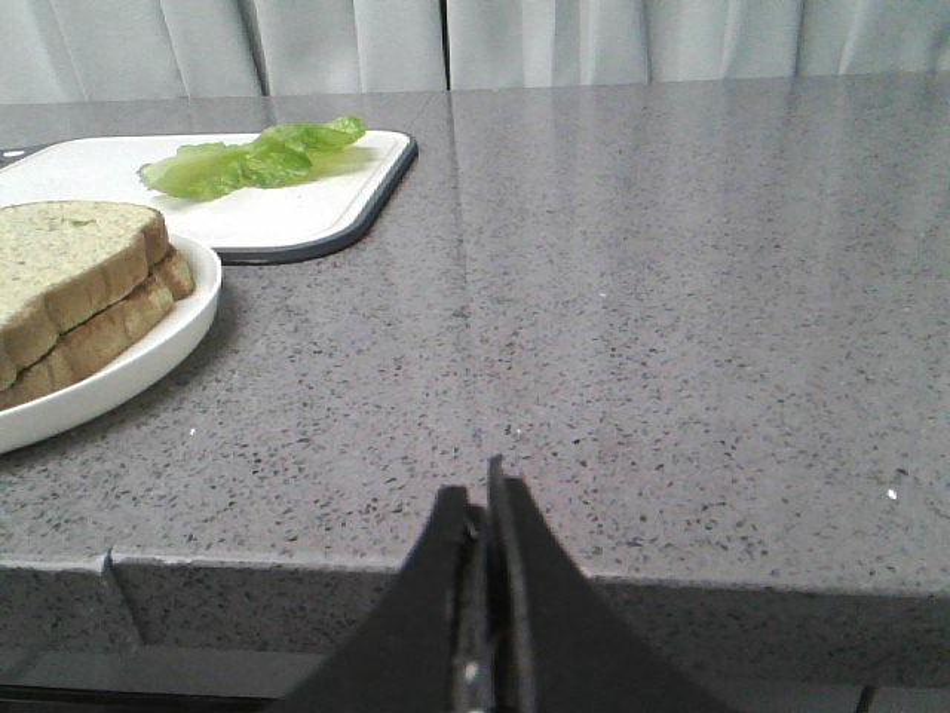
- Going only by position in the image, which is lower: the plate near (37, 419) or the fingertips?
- In the image, the fingertips appear lower than the plate near (37, 419).
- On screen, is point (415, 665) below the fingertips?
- Yes.
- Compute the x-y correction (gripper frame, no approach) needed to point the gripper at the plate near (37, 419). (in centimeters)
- The gripper should go 15.1 centimeters to the left and 4.2 centimeters down.
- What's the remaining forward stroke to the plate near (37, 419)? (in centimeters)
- Around 12.6 centimeters to go.
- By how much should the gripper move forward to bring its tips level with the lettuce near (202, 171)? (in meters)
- It's 0.372 meters.
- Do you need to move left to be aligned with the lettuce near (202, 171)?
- Yes.
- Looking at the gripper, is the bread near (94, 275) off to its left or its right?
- The answer is left.
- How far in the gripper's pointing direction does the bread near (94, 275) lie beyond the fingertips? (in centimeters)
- About 18.4 centimeters along the axis.
